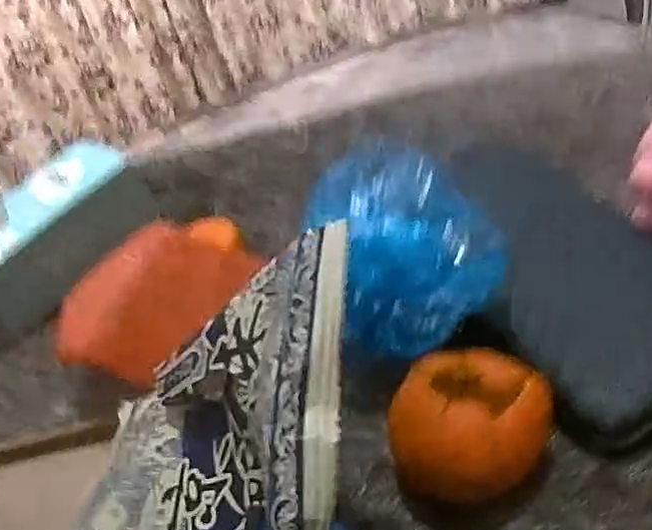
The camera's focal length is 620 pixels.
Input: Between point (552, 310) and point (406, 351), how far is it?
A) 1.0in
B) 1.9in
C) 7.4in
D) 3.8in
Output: B)
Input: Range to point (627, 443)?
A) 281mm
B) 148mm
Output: B)
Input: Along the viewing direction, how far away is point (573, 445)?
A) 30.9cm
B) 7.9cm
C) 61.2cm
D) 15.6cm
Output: D)
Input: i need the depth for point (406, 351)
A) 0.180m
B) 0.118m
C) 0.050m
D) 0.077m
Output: A)
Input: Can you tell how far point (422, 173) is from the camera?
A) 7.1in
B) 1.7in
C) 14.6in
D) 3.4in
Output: A)
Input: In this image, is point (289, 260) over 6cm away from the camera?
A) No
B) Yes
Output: B)
